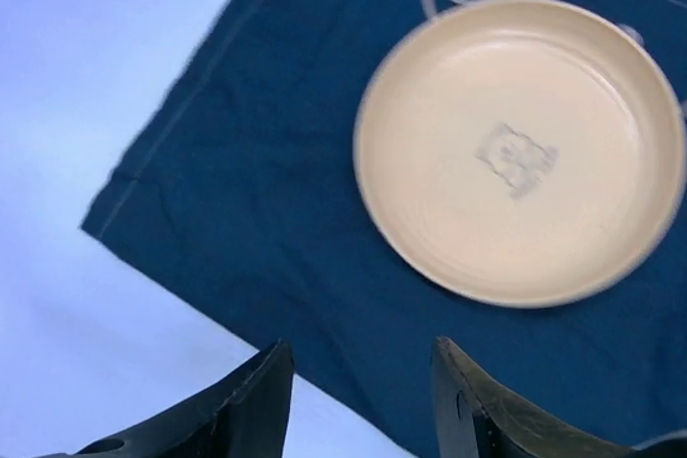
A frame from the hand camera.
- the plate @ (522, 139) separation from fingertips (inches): 9.3
